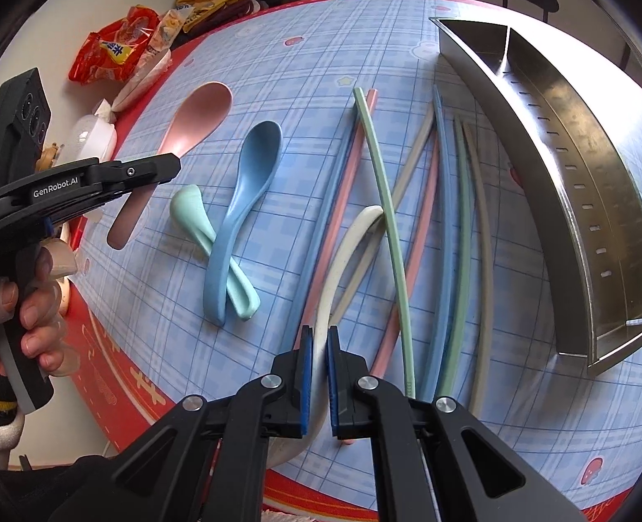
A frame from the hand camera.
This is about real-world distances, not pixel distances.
spatial distance point column 266, row 57 to point column 356, row 242	287 millimetres.
spatial distance point column 463, row 354 to point column 352, row 461	87 millimetres.
spatial distance point column 334, row 216 to point column 320, row 206	14 millimetres.
point column 266, row 57 depth	239 millimetres.
